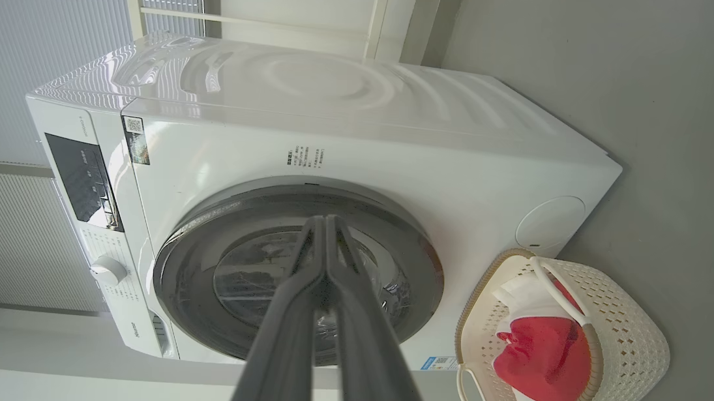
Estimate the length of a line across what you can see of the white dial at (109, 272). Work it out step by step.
Actual size ≈ 5.5 cm
Edge pixels: (96, 259), (119, 282)
Size in the image = √((119 - 96)² + (282 - 259)²) = 33 px
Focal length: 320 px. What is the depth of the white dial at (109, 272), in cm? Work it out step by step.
Distance from the camera = focal length · actual size / size in the image = 320 · 5.5 / 33 = 53.3 cm
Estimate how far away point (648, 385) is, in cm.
33.9
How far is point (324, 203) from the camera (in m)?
0.41
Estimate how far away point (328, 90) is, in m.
0.55
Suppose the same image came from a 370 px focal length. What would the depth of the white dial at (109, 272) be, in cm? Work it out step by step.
Distance from the camera = focal length · actual size / size in the image = 370 · 5.5 / 33 = 61.7 cm
